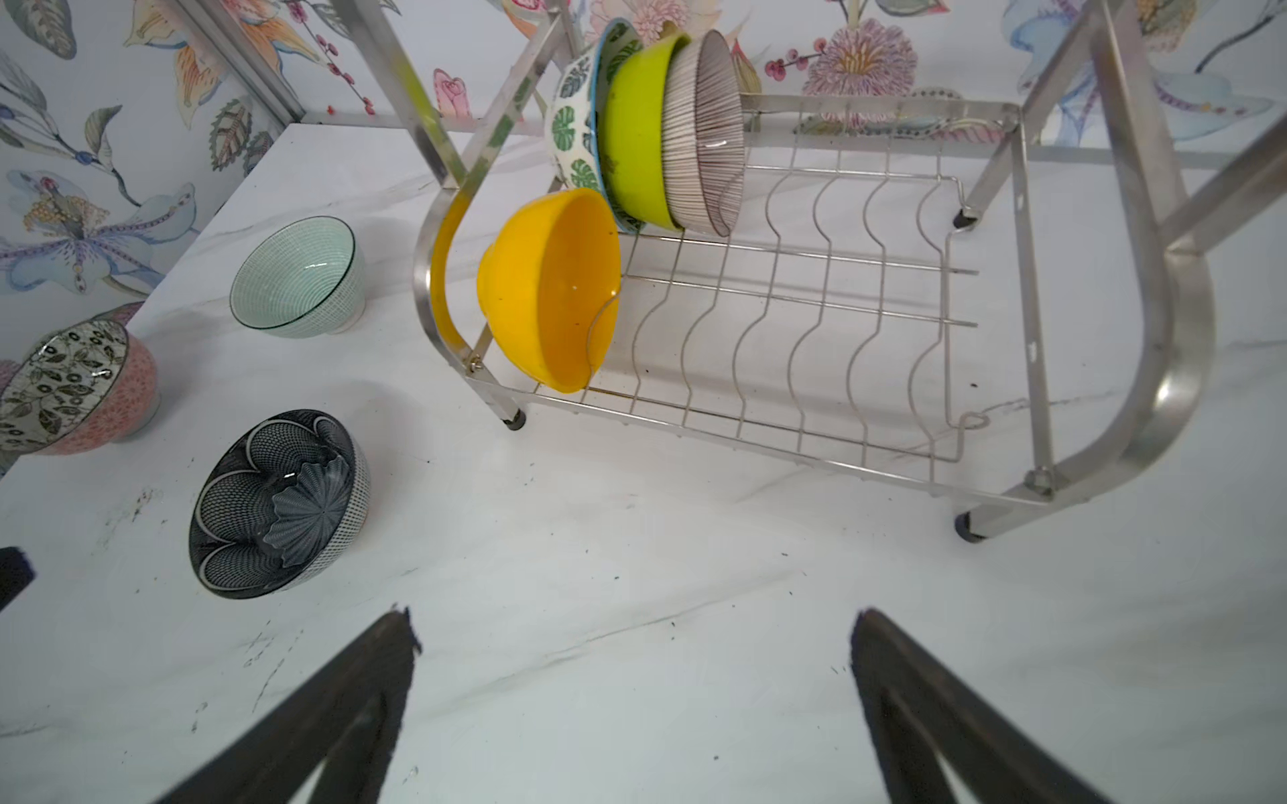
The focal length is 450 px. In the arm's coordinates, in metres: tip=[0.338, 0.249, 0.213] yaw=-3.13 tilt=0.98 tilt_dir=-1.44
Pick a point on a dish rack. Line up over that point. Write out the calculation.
Dish rack: pixel (753, 356)
Spot straight below the gripper: (680, 642)
Gap right in the picture ≈ 0.067 m
Gap up in the picture ≈ 0.178 m
Picture right, in the arm's axes = (cos(yaw), sin(yaw)) = (cos(-3.13), sin(-3.13)) = (-1.000, -0.012)
Picture up, in the arm's axes = (-sin(yaw), cos(yaw)) = (0.012, -1.000)
Move = gap right · picture right + gap up · picture up = 0.067 · (-1.000, -0.012) + 0.178 · (0.012, -1.000) = (-0.065, -0.179) m
New position = tip + move = (0.338, 0.249) + (-0.065, -0.179) = (0.273, 0.070) m
Distance to move = √((-0.065)² + (-0.179)²) = 0.190 m
Already lined up (within 0.02 m)? 0.190 ≥ 0.02, so no
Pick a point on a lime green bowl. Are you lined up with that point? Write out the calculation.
Lime green bowl: pixel (632, 115)
Spot straight below the gripper: (680, 642)
Gap right in the picture ≈ -0.002 m
Gap up in the picture ≈ 0.254 m
Picture right, in the arm's axes = (cos(yaw), sin(yaw)) = (cos(-3.13), sin(-3.13)) = (-1.000, -0.012)
Picture up, in the arm's axes = (-sin(yaw), cos(yaw)) = (0.012, -1.000)
Move = gap right · picture right + gap up · picture up = -0.002 · (-1.000, -0.012) + 0.254 · (0.012, -1.000) = (0.005, -0.254) m
New position = tip + move = (0.338, 0.249) + (0.005, -0.254) = (0.343, -0.005) m
Distance to move = √(0.005² + (-0.254)²) = 0.254 m
Lined up (within 0.02 m)? 0.254 ≥ 0.02, so no
